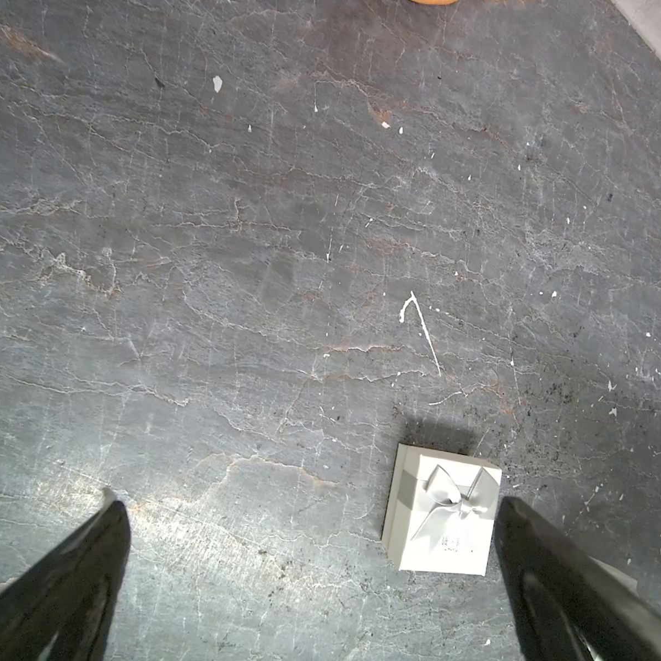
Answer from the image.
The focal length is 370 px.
The grey bow is positioned to the gripper's right.
The white box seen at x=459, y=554 is positioned to the gripper's right.
The grey bow appears at a camera distance of 0.262 m.
The TCP, moving up or down in the tool frame to center on the white box, needs to go 0.176 m down.
Along the tool axis, the white box sits beyond the tool tip by 0.103 m.
